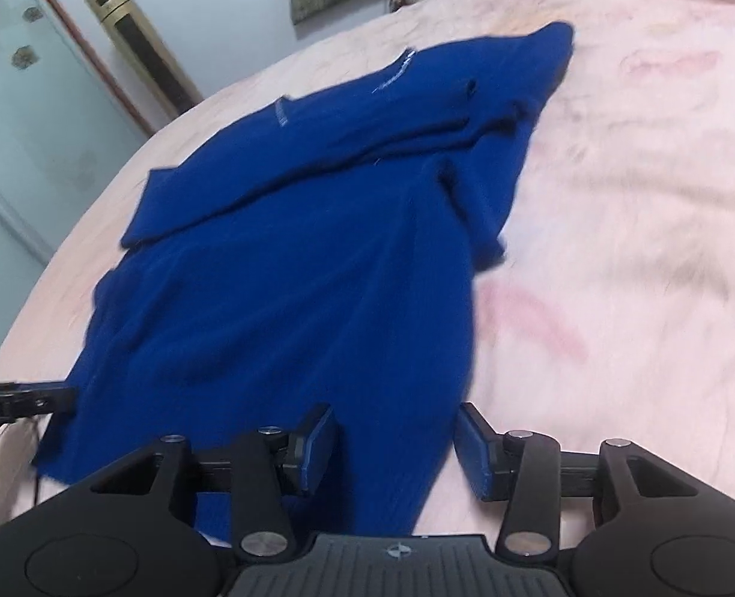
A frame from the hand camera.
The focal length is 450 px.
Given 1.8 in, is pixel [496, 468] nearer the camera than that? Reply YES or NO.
NO
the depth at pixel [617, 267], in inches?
Seen from the camera, pixel [617, 267] lies at a depth of 6.2 in.
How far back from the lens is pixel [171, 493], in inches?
Seen from the camera, pixel [171, 493] lies at a depth of 2.7 in.
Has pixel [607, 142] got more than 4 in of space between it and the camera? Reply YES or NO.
YES
